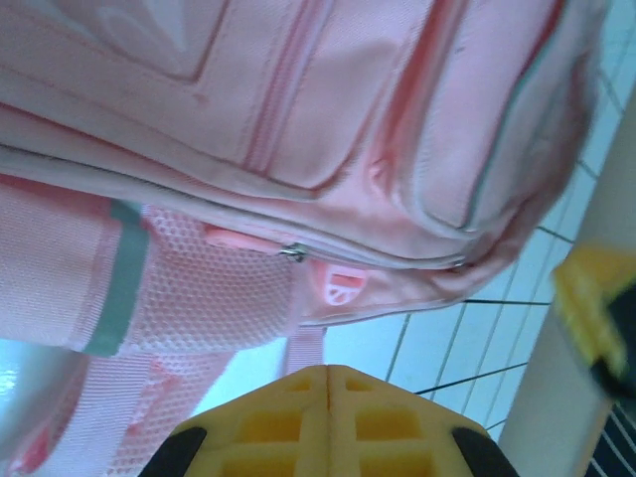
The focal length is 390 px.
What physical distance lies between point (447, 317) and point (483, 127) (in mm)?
229

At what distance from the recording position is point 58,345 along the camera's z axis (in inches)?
4.64

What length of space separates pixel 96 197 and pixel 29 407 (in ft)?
0.33

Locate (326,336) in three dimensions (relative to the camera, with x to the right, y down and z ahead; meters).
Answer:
(0.007, 0.066, 0.272)

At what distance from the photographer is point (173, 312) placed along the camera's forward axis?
0.14 m

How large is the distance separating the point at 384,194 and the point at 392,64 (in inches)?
2.32

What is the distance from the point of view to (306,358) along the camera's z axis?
0.851 ft

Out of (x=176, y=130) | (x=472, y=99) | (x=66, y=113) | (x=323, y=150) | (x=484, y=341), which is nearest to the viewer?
(x=66, y=113)

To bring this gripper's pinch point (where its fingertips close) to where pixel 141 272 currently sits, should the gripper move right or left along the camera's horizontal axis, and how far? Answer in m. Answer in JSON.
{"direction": "left", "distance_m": 0.059}

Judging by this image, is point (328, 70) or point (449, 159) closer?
point (328, 70)

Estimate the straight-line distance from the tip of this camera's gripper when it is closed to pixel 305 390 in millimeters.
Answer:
17

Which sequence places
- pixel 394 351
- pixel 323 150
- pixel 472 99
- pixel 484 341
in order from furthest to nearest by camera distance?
pixel 484 341, pixel 394 351, pixel 472 99, pixel 323 150

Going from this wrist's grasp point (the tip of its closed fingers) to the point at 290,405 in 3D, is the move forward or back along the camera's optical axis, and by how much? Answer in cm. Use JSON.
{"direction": "back", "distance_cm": 2.2}

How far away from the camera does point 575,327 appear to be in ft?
0.79

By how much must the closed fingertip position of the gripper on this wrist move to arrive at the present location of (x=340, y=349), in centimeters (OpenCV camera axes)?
(1.6, 4.5, 19.4)

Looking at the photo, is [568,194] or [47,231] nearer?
[47,231]

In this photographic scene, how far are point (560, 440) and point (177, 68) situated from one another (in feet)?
2.50

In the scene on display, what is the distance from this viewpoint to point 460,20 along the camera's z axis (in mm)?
159

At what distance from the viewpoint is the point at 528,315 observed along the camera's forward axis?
0.56 metres

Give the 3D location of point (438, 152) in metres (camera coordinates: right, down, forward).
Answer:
(0.059, -0.043, 0.190)

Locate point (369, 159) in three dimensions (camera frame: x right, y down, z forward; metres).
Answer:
(0.023, -0.035, 0.171)

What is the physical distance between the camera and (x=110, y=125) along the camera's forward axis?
0.355 feet

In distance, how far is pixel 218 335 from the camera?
0.15m

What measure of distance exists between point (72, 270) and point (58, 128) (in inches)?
1.61

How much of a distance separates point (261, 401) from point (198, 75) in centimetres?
9.8

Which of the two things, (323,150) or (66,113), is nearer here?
(66,113)

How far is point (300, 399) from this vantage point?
0.239 feet
